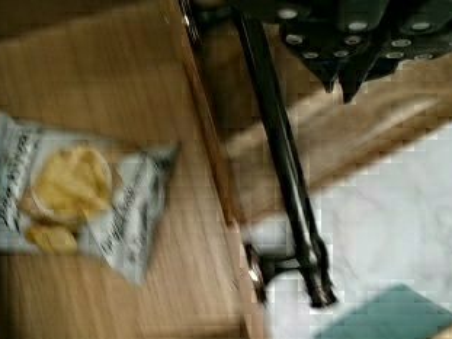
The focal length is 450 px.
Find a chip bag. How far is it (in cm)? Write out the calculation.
Pixel: (64, 192)
Opposite edges: (53, 252), (79, 134)
Size in pixels = √((79 - 53)² + (252 - 134)²) = 121 px
Physical size ≈ 10.7 cm
Depth = focal length · physical size / size in pixels = 450 · 10.7 / 121 = 39.8 cm
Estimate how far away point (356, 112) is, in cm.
43.9
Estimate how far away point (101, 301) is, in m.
0.422
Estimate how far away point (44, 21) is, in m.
0.422
